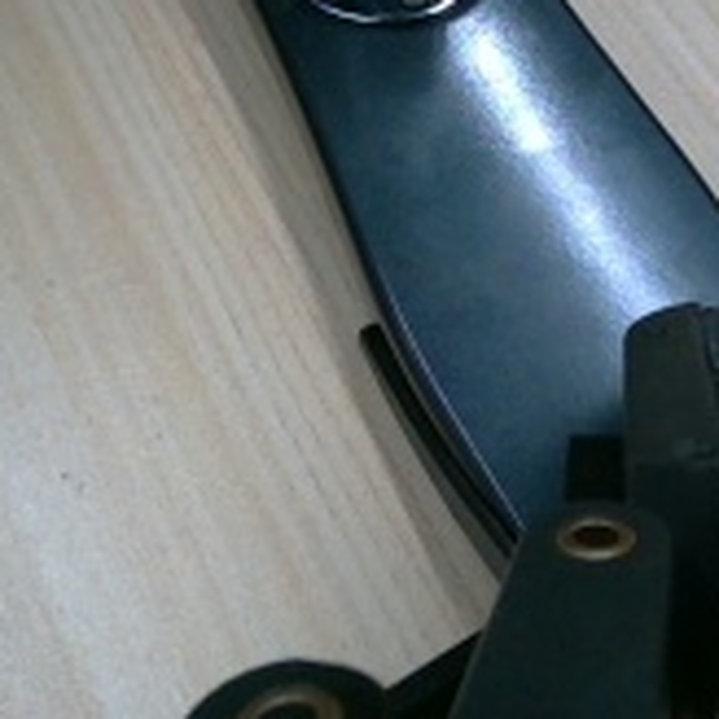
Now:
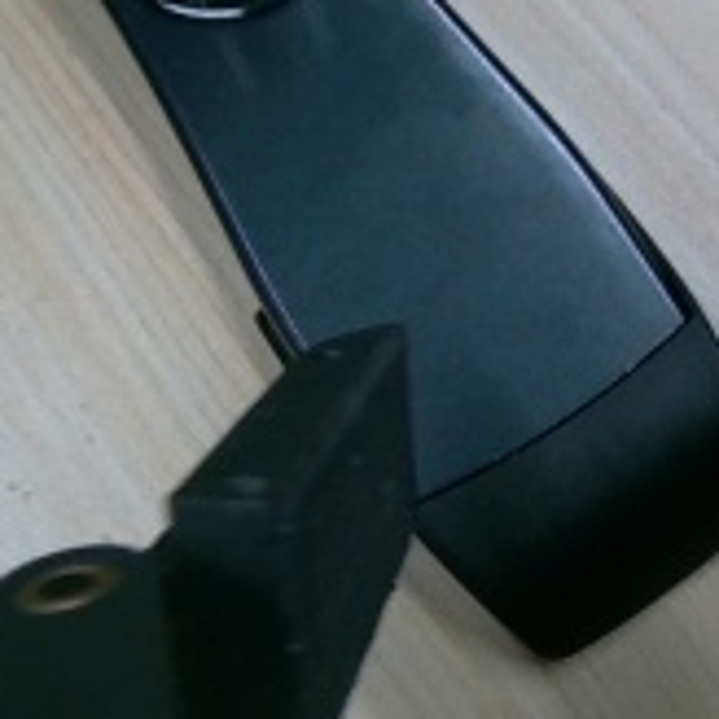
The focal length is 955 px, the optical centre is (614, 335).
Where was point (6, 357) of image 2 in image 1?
[82, 335]
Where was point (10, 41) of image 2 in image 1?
[136, 18]
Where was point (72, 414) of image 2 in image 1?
[144, 406]
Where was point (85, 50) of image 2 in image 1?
[212, 38]
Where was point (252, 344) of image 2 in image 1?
[345, 358]
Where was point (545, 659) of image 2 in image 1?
out of view
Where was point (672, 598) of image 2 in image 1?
out of view
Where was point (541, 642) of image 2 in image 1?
out of view
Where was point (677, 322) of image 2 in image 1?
out of view
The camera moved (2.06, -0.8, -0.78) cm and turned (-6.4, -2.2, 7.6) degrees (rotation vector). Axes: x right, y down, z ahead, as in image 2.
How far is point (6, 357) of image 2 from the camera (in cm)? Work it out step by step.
In image 1: (82, 335)
Lens distortion: small
With the camera's turn undone = (82, 335) rotated by (6.4, 2.2, -7.6) degrees = (125, 296)
Shift in x = 125 - 6 = 119 px
Pixels from centre = 125 - 614 = -489 px
Depth = (focal length * move right - pixels from centre * move ahead) / shift = (955 * 2.06 - (-489) * (-0.78)) / 119 = (1967.3 - 381.42) / 119 = 1585.88 / 119 = 13.3 cm
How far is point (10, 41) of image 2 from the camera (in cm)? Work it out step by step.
In image 1: (136, 18)
Lens distortion: small
With the camera's turn undone = (136, 18) rotated by (6.4, 2.2, -7.6) degrees = (117, -31)
Shift in x = 117 - 10 = 107 px
Pixels from centre = 117 - 614 = -497 px
Depth = (focal length * move right - pixels from centre * move ahead) / shift = (955 * 2.06 - (-497) * (-0.78)) / 107 = (1967.3 - 387.66) / 107 = 1579.64 / 107 = 14.8 cm
